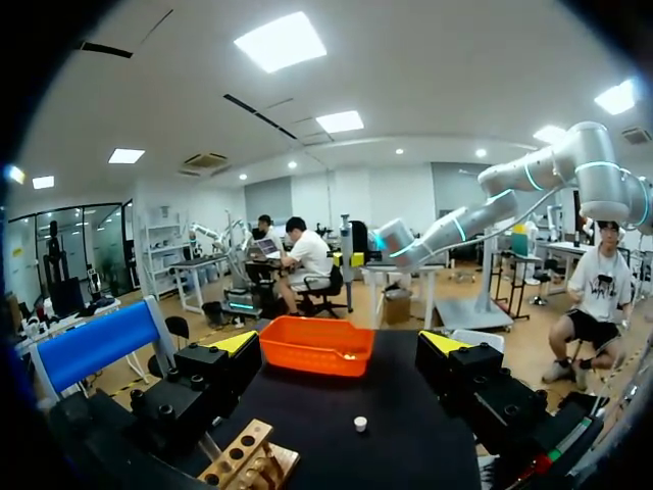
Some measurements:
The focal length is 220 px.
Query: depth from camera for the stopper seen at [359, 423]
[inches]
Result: 11.7 in, roughly.
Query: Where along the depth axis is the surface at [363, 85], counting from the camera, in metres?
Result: 1.832 m.
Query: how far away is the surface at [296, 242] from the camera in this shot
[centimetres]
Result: Somewhere near 227.5 cm.
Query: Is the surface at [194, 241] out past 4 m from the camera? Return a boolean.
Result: false
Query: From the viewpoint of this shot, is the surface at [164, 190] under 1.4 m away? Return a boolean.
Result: false
